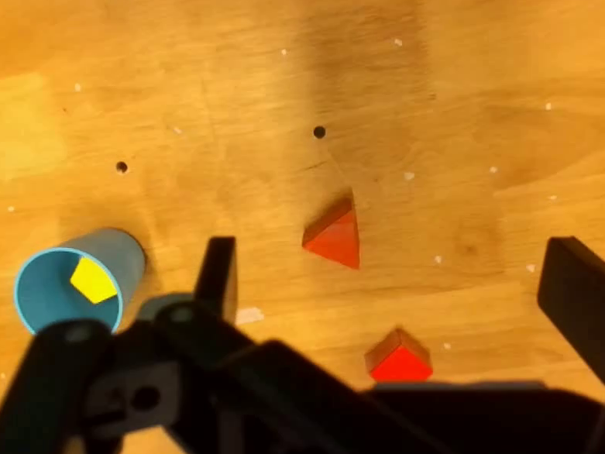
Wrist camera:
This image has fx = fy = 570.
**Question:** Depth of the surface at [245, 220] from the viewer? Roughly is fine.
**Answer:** 47 cm.

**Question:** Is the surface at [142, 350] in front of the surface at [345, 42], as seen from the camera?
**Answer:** Yes.

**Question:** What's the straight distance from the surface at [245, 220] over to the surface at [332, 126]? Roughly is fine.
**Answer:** 11 cm.

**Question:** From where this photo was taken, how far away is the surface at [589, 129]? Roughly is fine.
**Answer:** 43 cm.

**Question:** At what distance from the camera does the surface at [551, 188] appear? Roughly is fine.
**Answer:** 45 cm.

